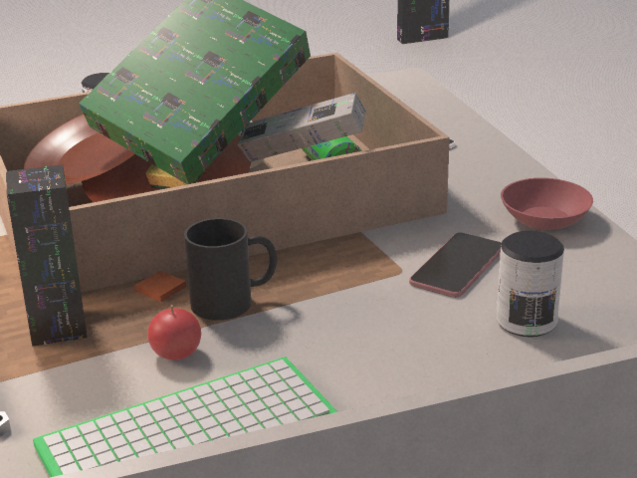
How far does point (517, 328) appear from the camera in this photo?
137.5 cm

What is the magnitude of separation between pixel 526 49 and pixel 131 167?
2.820m

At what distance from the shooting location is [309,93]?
1944mm

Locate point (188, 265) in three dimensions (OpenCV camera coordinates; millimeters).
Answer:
(-160, 33, 1416)

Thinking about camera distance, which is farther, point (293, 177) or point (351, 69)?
point (351, 69)

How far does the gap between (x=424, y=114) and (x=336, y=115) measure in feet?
1.485

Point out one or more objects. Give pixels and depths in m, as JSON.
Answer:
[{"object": "keyboard", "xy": [186, 418], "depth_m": 1.226}, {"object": "tile", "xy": [160, 286], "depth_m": 1.487}]

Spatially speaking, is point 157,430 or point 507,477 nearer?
point 507,477

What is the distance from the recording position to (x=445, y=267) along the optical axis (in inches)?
59.71

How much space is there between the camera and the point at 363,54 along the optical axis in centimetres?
424.8

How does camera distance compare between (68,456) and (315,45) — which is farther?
(315,45)

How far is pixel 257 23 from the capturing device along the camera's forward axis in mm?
1660

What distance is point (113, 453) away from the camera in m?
1.182

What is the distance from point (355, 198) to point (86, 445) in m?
0.570

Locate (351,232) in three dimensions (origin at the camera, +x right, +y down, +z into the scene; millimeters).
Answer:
(47, -9, 1620)

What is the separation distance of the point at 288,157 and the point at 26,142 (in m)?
0.412

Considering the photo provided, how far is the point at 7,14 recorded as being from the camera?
15.680 feet

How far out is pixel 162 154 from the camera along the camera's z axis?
5.118 feet
